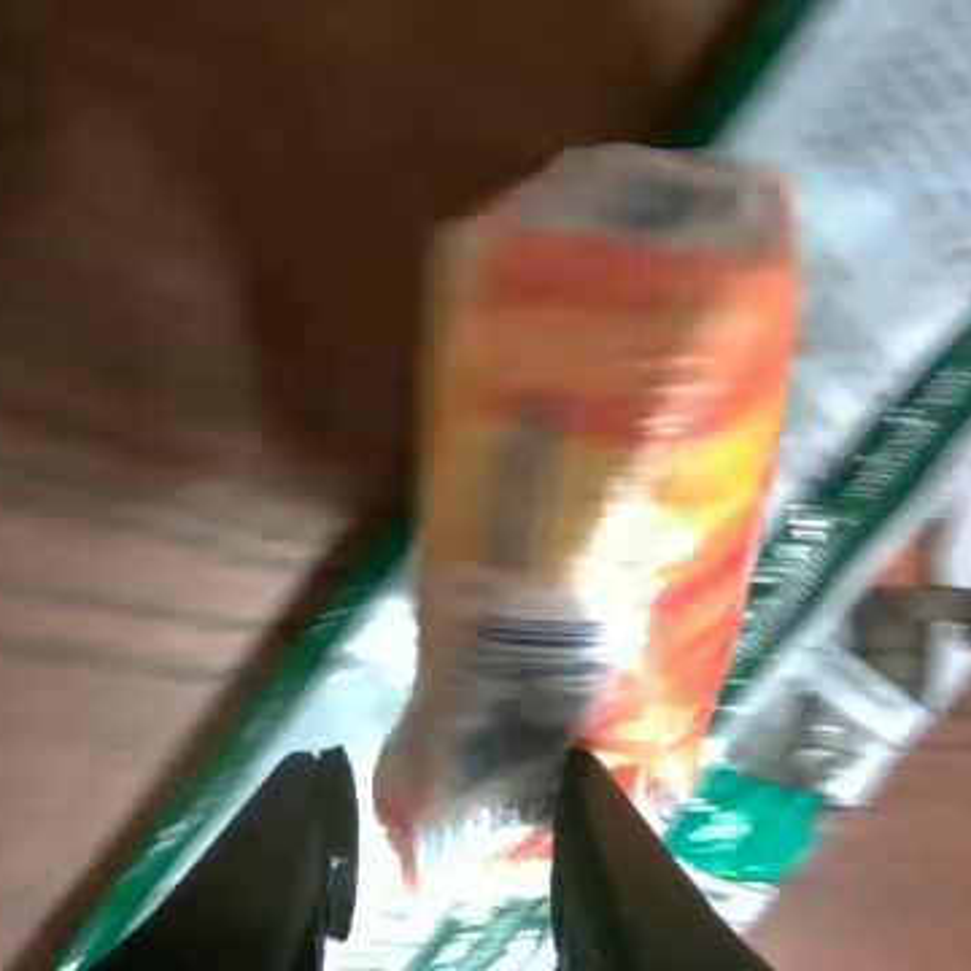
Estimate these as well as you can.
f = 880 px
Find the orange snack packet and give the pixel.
(597, 462)
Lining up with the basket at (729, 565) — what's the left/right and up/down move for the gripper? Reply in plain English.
This photo doesn't show any basket.
